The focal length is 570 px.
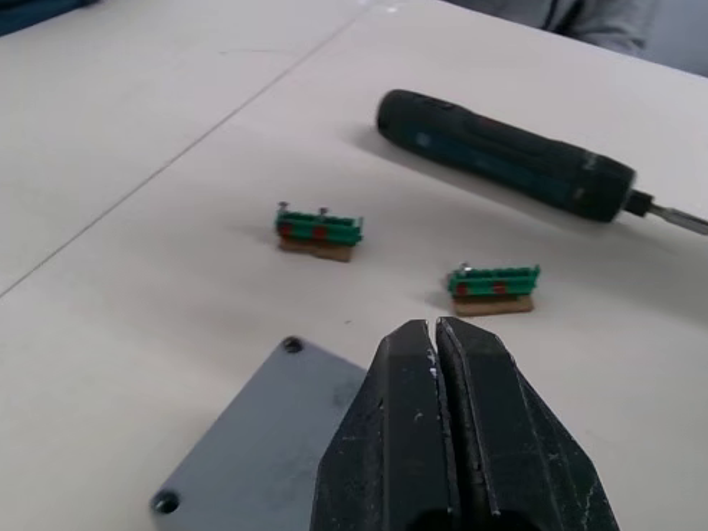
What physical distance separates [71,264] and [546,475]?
30.2cm

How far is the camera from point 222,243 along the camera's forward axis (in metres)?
0.33

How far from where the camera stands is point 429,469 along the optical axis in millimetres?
60

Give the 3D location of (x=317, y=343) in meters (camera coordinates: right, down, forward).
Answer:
(-0.018, 0.038, 0.278)

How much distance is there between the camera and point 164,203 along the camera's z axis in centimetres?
34.8

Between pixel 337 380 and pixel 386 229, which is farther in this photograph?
pixel 386 229

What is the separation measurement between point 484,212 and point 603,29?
0.72 m

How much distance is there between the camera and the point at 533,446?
6.2cm

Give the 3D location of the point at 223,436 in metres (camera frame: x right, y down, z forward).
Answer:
(-0.042, 0.055, 0.182)

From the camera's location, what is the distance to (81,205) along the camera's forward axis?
343 mm

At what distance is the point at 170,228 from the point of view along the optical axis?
0.33 metres

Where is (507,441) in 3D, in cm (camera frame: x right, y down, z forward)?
(1.7, 2.0, 6.2)

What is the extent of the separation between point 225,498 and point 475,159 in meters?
0.28

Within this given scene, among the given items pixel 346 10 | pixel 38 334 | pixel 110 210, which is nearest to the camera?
pixel 38 334

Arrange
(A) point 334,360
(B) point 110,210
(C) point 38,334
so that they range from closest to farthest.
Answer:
(A) point 334,360 < (C) point 38,334 < (B) point 110,210

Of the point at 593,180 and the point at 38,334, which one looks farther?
the point at 593,180

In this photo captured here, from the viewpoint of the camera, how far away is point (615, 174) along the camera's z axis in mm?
344

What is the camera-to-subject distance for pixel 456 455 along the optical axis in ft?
0.21

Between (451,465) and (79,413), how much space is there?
8.81 inches

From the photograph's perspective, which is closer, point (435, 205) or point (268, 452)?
point (268, 452)

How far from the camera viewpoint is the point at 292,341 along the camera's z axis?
8.25 inches

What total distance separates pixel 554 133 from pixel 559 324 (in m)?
0.20

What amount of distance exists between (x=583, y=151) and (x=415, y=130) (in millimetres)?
110
